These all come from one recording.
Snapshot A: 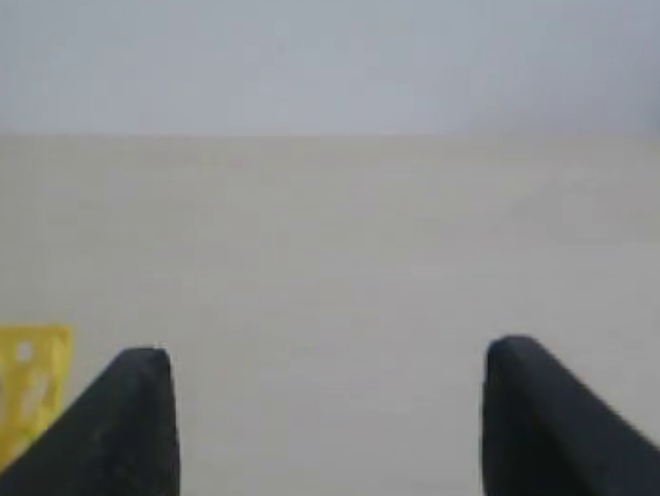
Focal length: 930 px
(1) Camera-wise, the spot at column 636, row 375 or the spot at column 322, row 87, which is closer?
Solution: the spot at column 636, row 375
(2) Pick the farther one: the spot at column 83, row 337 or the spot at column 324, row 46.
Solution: the spot at column 324, row 46
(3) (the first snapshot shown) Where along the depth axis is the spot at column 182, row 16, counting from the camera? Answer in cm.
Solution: about 68.2cm
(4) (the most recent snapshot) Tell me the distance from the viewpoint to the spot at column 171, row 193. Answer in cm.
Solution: about 66.9cm
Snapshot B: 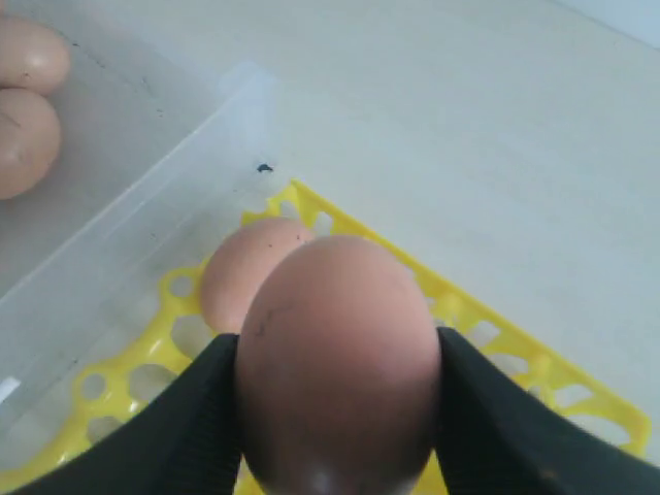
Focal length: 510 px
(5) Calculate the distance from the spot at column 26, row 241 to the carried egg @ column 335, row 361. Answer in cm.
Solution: about 23.2cm
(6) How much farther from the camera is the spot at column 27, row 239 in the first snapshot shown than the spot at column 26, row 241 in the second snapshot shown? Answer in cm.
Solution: 35.7cm
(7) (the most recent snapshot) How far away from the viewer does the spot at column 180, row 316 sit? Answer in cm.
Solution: about 21.3cm
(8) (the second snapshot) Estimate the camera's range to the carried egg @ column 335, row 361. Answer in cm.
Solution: about 8.9cm
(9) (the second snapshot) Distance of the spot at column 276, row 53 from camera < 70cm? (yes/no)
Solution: yes
